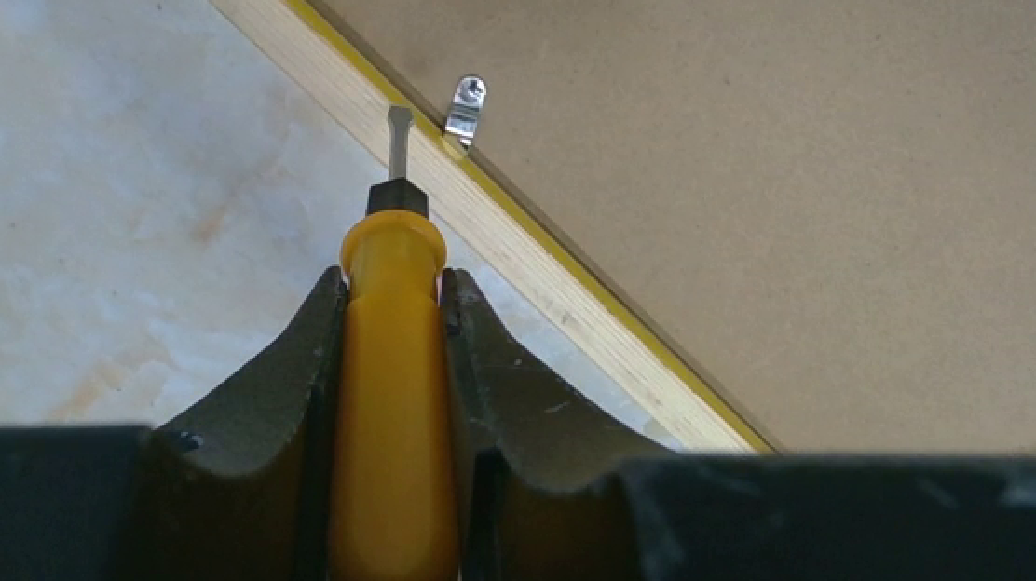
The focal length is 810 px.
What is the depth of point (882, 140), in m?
0.200
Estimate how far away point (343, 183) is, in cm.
24.2
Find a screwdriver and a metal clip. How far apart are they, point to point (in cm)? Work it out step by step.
Screwdriver: pixel (395, 522), depth ≈ 8.6 cm
Metal clip: pixel (472, 88), depth ≈ 21.5 cm
Gap across the image ≈ 6.5 cm
Depth gap = 21.5 − 8.6 = 12.9 cm
Total distance = √(gap across the image² + depth gap²) = √(6.5² + 12.9²) = 14.4 cm
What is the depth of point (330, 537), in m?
0.089
